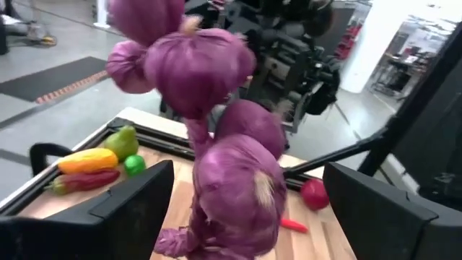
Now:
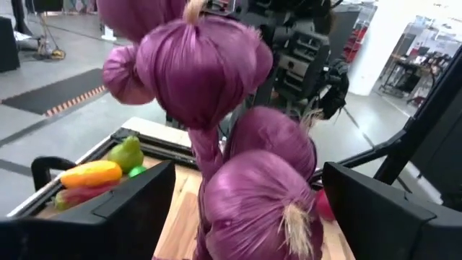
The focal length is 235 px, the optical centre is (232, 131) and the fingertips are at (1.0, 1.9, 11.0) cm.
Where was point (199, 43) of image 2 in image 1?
[195, 54]
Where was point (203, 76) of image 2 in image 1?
[198, 79]
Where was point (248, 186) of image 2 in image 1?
[230, 160]
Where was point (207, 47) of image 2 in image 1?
[201, 57]
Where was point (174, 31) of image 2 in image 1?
[176, 44]
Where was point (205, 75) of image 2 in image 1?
[199, 78]
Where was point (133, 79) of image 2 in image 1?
[136, 71]
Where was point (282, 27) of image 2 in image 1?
[272, 29]
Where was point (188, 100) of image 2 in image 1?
[185, 97]
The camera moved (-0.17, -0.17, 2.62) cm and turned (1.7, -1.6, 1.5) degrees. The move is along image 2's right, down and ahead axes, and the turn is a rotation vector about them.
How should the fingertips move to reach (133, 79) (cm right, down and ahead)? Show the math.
Match in image 1: (136, 71)
Lens distortion: small
Corrected for the turn = (136, 71) rotated by (-1.7, 1.6, -1.5) degrees = (143, 81)
Parallax in x = 143 - 133 = 10 px
Pixels from centre = 143 - 232 = -89 px
Depth = (focal length × move right - pixels from centre × move ahead) / parallax = (235 × (-0.17) - (-89) × 2.62) / 10 = (-39.95 - (-233.18)) / 10 = 193.23 / 10 = 19.3 cm
Right of the camera = (x - centre x) × depth / focal length = (133 - 232) × 19.3 / 235 = -8.1 cm
Down from the camera = (y - centre y) × depth / focal length = (79 - 131) × 19.3 / 235 = -4.3 cm
Offset = (right, down, depth) - fingertips = (-8.1, -4.3, 19.3) - (1.0, 1.9, 11.0) = (-9.1, -6.2, 8.3) cm
Is that point where the fingertips would close? no
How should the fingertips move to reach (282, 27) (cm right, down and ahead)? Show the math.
Match in image 1: (272, 29)
Lens distortion: small
Corrected for the turn = (272, 29) rotated by (-1.7, 1.6, -1.5) degrees = (276, 36)
Parallax in y = 36 - 27 = 9 px, too small to triangulate
Depth ≈ 23.0 cm
Right of the camera ≈ 5.0 cm
Down from the camera ≈ -10.4 cm
Offset = (right, down, depth) - fingertips = (5.0, -10.4, 23.0) - (1.0, 1.9, 11.0) = (4.0, -12.3, 12.0) cm
Is that point where the fingertips would close? no
